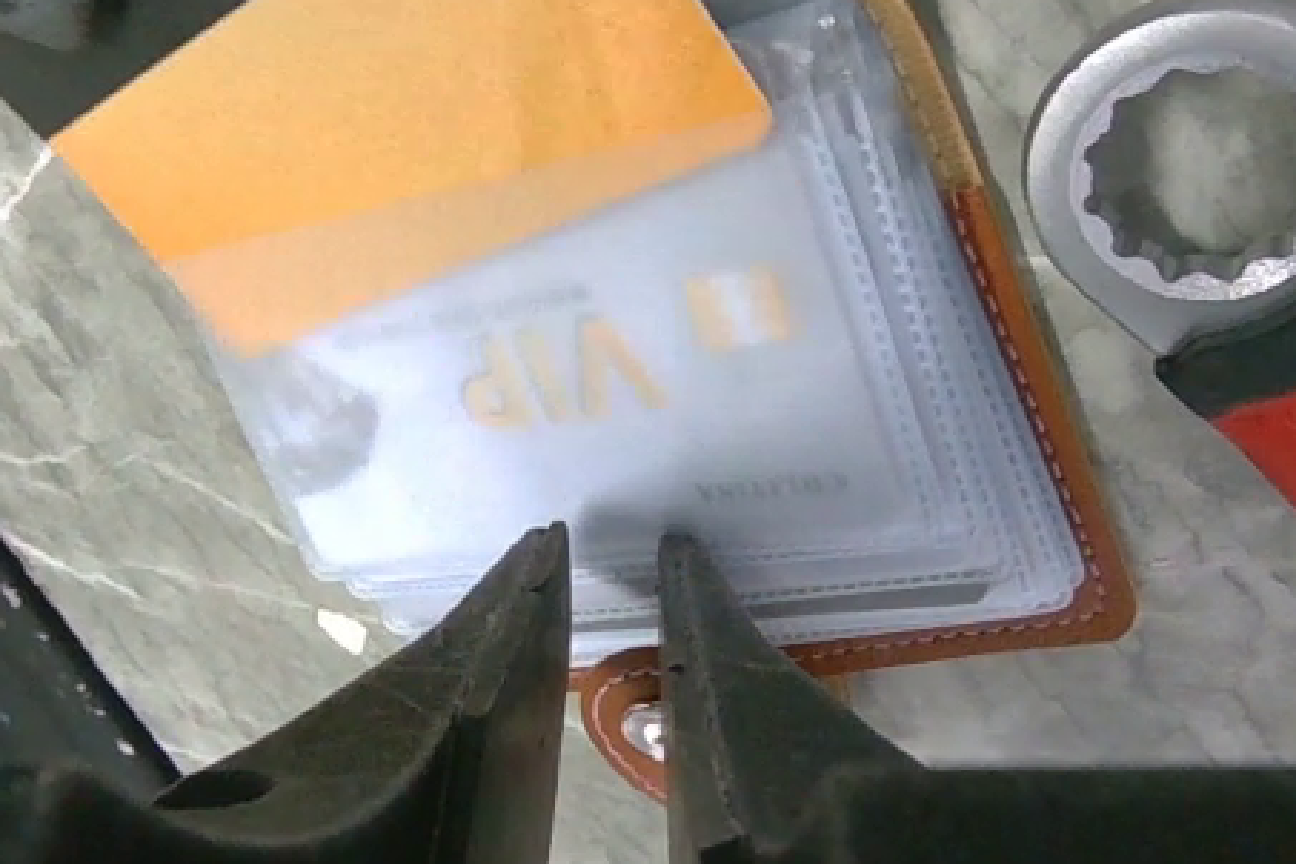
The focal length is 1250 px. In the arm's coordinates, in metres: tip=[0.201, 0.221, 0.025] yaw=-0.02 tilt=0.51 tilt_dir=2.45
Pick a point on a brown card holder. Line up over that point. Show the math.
Brown card holder: pixel (622, 679)
Where the gripper would land: (623, 540)
Offset right in the image ≈ 0.001 m
Offset up in the image ≈ -0.019 m
Image right, in the arm's axes = (cos(yaw), sin(yaw)) = (cos(-0.02), sin(-0.02)) = (1.000, -0.020)
Image up, in the arm's axes = (-sin(yaw), cos(yaw)) = (0.020, 1.000)
Move = offset right · image right + offset up · image up = 0.001 · (1.000, -0.020) + (-0.019) · (0.020, 1.000) = (0.001, -0.019) m
Goal = tip + move = (0.201, 0.221) + (0.001, -0.019) = (0.202, 0.202) m
Distance to move = √(0.001² + (-0.019)²) = 0.019 m
Lined up to begin with (within 0.02 m)? 0.019 < 0.02, so yes
